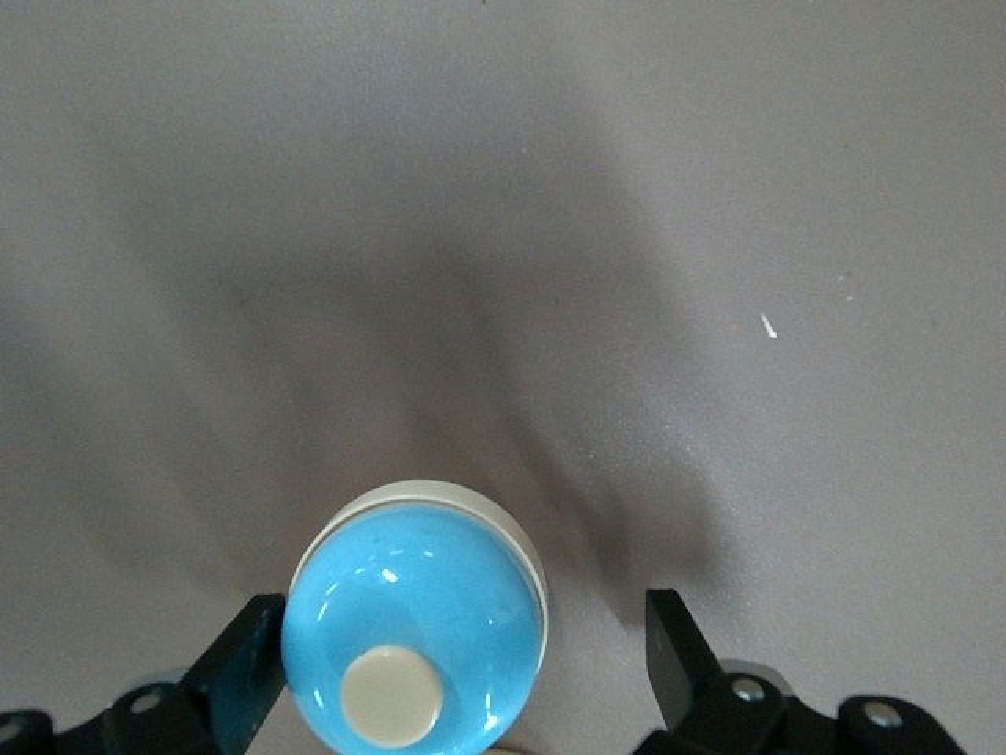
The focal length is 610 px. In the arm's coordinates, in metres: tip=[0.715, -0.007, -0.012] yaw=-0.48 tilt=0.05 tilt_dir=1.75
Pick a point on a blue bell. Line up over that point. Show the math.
Blue bell: at (417, 629)
Spot straight below the gripper: (466, 601)
Error right in the picture ≈ -0.005 m
Error up in the picture ≈ 0.014 m (measured in the arm's xy plane; from this camera angle, the point appears below the landing spot)
Picture right, in the arm's axes = (cos(yaw), sin(yaw)) = (cos(-0.48), sin(-0.48)) = (0.887, -0.462)
Picture up, in the arm's axes = (-sin(yaw), cos(yaw)) = (0.462, 0.887)
Move = error right × picture right + error up × picture up = -0.005 × (0.887, -0.462) + 0.014 × (0.462, 0.887) = (0.002, 0.015) m
New position = tip + move = (0.715, -0.007) + (0.002, 0.015) = (0.717, 0.008) m
Distance to move = √(0.002² + 0.015²) = 0.015 m
Lined up before moving (within 0.02 m)? 0.015 < 0.02, so yes
